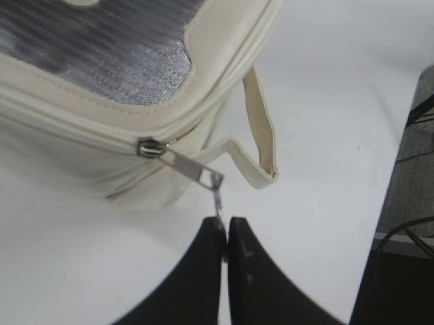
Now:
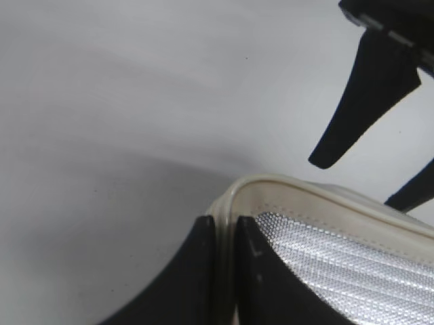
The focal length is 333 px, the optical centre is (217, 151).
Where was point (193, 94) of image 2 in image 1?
out of view
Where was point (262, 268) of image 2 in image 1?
on the gripper
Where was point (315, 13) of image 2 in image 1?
out of view
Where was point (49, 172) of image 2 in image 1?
out of view
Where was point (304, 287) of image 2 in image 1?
on the gripper
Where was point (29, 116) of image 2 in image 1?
out of view
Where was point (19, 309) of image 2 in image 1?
out of view
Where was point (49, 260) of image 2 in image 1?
out of view
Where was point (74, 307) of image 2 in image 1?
out of view
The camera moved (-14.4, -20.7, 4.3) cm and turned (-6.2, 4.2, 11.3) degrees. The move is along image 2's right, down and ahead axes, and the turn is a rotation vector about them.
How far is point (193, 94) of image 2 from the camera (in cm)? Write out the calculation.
Match in image 1: out of view, so can't triangulate
Depth ≈ 30.0 cm
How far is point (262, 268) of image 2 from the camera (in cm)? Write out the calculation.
Match in image 1: it moves with the camera, so can't triangulate
Depth ≈ 8.3 cm
